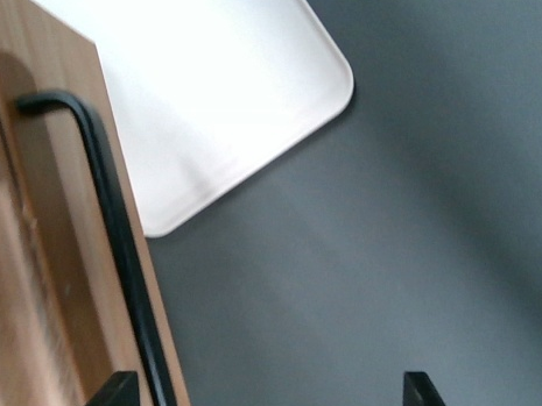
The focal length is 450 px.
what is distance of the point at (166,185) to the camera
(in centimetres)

Around 46.8 cm.

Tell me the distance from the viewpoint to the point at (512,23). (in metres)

Depth: 0.423 m.

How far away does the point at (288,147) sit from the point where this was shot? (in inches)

Around 17.8 in.

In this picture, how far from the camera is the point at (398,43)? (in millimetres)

I'd estimate 437 mm.

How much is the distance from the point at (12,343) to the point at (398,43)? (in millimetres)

Approximately 404 mm.

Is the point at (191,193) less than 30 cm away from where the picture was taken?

No

